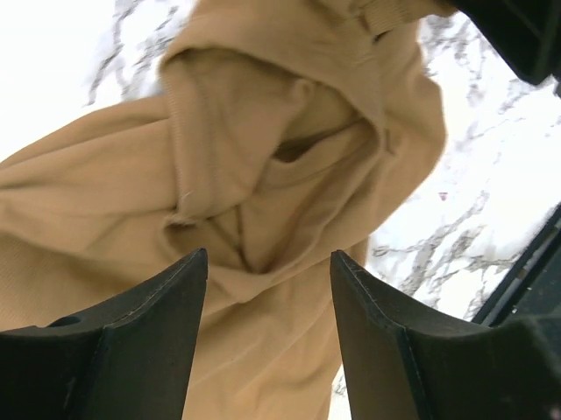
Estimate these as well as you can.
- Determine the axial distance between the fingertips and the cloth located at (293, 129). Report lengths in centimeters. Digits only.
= 8.7
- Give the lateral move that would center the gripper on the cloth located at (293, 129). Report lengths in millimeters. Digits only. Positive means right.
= 13
